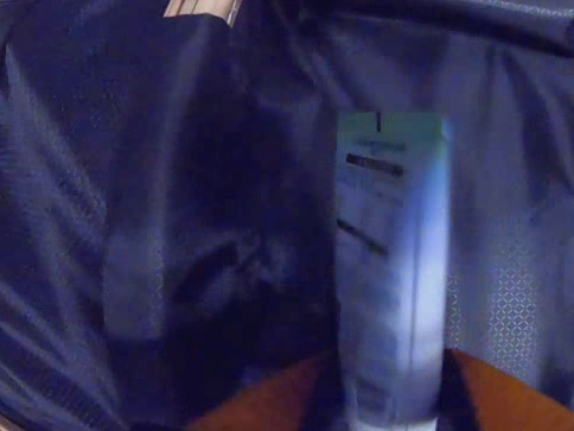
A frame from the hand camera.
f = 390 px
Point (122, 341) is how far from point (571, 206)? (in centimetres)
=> 24.6
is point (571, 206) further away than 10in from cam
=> No
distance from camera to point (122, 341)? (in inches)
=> 5.3
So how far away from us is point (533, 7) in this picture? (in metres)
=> 0.146
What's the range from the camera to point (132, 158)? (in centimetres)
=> 13.9
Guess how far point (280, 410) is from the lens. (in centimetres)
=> 10.7
